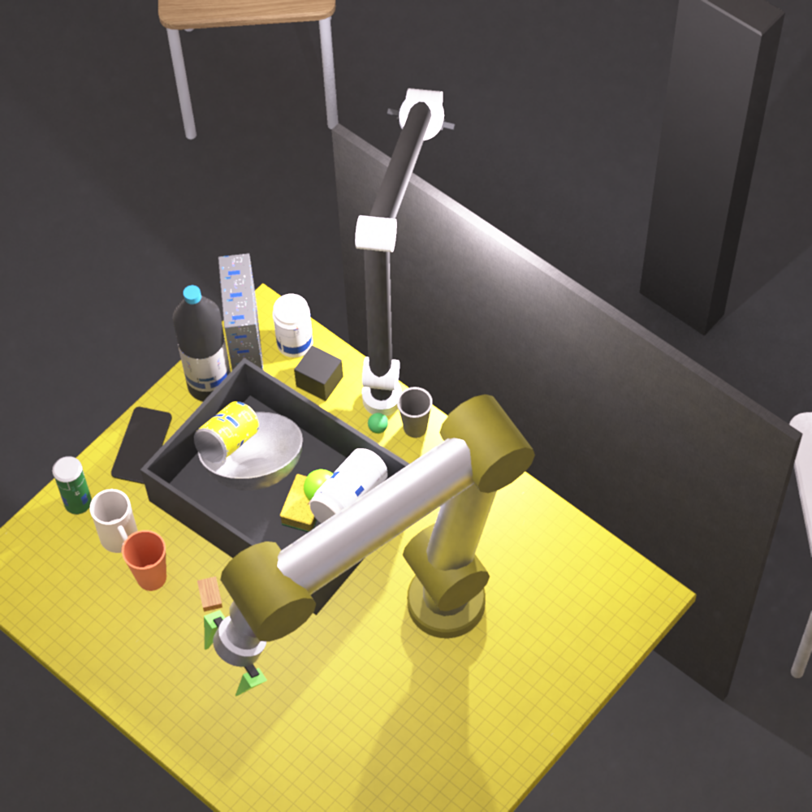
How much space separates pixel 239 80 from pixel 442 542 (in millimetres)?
2408

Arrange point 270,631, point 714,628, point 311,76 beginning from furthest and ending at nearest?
point 311,76 > point 714,628 > point 270,631

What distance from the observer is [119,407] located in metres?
4.986

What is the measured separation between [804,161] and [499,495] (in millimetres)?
1941

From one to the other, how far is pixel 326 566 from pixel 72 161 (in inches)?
97.84

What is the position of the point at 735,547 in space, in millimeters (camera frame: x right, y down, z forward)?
(648, 279, 3998)

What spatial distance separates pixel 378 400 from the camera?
3.875 metres

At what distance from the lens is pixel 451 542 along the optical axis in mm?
3434

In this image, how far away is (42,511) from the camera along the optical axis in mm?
3805

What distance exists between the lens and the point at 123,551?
3.633m

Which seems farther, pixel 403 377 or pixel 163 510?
pixel 403 377

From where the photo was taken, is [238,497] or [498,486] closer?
[498,486]

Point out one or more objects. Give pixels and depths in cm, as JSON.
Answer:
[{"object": "bowl", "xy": [261, 455], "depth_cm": 382.5}, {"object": "ball", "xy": [377, 423], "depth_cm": 384.6}]

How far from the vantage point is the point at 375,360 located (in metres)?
3.764

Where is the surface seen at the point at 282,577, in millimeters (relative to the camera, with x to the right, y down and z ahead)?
(-194, 269, 3182)

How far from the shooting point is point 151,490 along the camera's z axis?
12.319 feet

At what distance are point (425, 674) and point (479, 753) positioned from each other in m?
0.178

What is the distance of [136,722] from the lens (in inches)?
141.01
